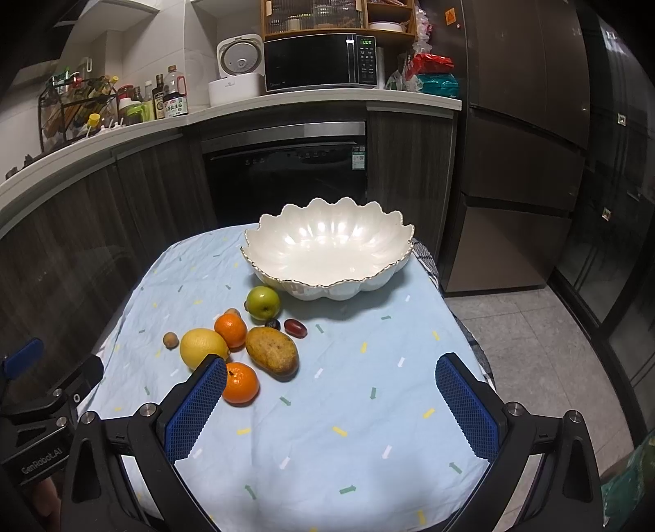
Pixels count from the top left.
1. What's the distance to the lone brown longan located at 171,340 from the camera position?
299 millimeters.
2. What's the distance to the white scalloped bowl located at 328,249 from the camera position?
478 millimeters.
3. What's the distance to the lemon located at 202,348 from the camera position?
258 millimeters.
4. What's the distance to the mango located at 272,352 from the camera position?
268 millimeters.
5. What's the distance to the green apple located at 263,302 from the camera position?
329 millimeters.
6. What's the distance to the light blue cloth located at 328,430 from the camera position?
220 millimeters.
